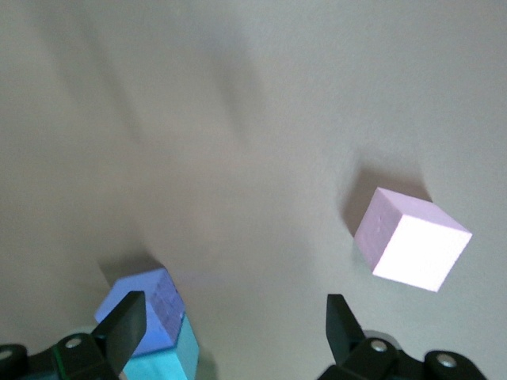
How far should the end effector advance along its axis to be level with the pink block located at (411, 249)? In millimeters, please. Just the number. 85
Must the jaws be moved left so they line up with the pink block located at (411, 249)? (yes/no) no
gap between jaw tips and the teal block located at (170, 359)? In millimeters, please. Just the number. 205
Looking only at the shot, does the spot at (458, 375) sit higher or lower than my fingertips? lower
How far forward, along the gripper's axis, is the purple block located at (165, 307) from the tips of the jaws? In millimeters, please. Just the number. 148
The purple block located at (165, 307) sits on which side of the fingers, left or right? left
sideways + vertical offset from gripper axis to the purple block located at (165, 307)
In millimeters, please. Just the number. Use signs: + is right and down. -84, 70
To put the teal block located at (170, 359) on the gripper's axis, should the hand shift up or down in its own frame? down
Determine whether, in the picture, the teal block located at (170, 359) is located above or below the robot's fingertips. below
